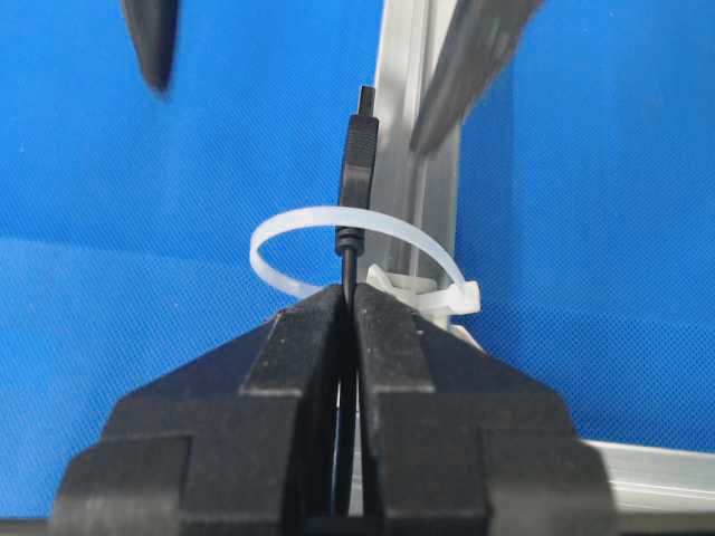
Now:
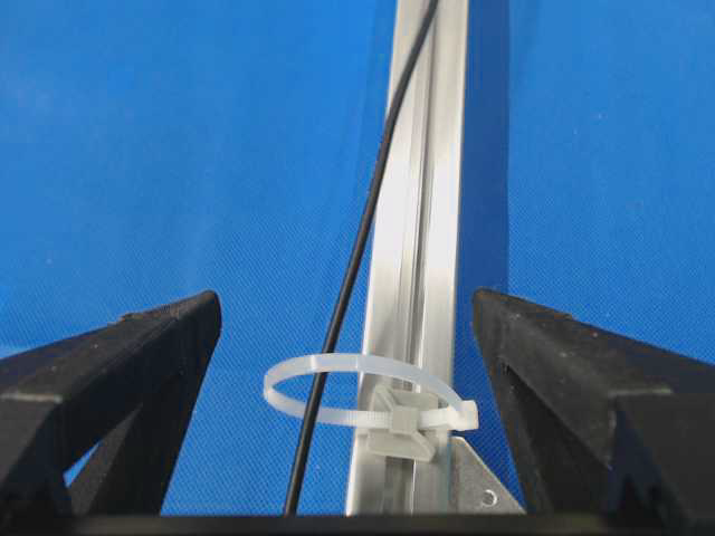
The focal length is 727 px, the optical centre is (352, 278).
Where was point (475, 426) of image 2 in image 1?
[476, 309]
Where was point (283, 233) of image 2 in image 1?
[272, 126]
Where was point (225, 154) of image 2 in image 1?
[210, 45]
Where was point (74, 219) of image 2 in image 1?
[49, 109]
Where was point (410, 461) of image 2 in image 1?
hidden
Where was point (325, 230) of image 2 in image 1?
[317, 123]
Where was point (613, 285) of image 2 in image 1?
[620, 182]
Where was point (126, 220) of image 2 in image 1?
[105, 111]
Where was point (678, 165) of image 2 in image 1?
[689, 63]
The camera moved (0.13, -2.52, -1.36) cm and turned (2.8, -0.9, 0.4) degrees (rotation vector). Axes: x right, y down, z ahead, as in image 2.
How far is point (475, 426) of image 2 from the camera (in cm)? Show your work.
Match in image 1: (476, 309)
Lens distortion: small
With the camera's turn undone = (476, 309) rotated by (-2.8, 0.9, -0.4) degrees = (489, 344)
Disparity in y = 344 − 426 = -82 px
Pixels from centre = 344 − 278 = 66 px
Depth = (focal length × move down − pixels from centre × move ahead) / disparity = (727 × (-2.52) − 66 × (-1.36)) / (-82) = (-1832.04 − (-89.76)) / (-82) = -1742.28 / (-82) = 21.2 cm
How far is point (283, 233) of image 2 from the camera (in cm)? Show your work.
Match in image 1: (272, 126)
Lens distortion: small
With the camera's turn undone = (272, 126) rotated by (-2.8, 0.9, -0.4) degrees = (283, 163)
Disparity in y = 163 − 233 = -70 px
Pixels from centre = 163 − 278 = -115 px
Depth = (focal length × move down − pixels from centre × move ahead) / disparity = (727 × (-2.52) − (-115) × (-1.36)) / (-70) = (-1832.04 − 156.4) / (-70) = -1988.44 / (-70) = 28.4 cm
